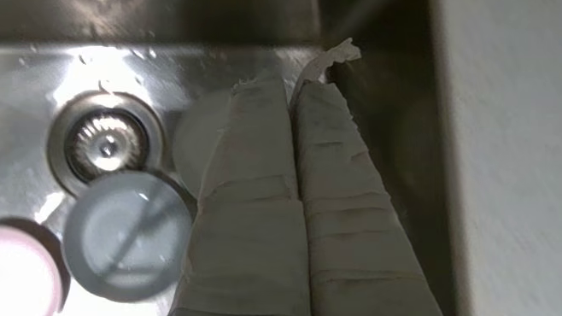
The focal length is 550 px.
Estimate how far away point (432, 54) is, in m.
0.405
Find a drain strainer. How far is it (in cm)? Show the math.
Pixel: (107, 133)
Opposite edges: (48, 155), (157, 120)
Size in the image = √((157 - 48)² + (155 - 120)²) = 114 px
Real size ≈ 11.5 cm
Distance = focal length × real size / size in the image = 550 × 11.5 / 114 = 55.5 cm
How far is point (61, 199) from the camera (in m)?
0.549
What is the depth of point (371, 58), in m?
0.500
